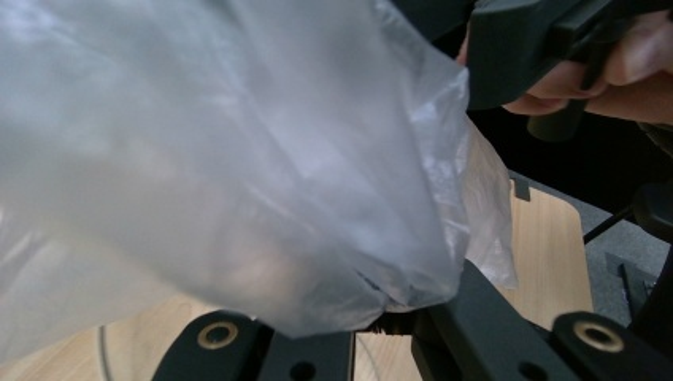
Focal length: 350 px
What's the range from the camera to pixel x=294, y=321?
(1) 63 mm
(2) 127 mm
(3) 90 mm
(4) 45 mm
1
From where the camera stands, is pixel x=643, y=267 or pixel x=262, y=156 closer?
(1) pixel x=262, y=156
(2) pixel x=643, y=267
1
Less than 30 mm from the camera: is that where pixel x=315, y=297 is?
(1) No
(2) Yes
1
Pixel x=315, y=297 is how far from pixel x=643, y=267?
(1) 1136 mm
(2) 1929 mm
2
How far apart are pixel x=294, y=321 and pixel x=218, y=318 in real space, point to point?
14 mm
